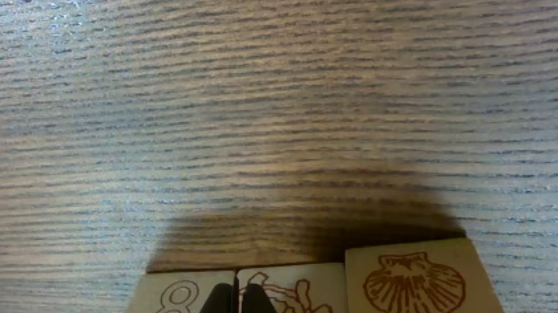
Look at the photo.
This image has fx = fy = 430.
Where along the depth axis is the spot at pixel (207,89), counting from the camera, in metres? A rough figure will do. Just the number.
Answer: 0.10
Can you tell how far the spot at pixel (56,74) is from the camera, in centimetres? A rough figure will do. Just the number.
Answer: 10
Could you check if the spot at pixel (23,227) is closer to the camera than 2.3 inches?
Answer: nope
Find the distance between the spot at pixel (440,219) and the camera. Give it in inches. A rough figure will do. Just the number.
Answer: 4
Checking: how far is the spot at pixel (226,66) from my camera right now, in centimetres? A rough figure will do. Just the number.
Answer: 9
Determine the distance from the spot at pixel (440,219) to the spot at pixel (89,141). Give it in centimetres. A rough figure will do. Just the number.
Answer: 9
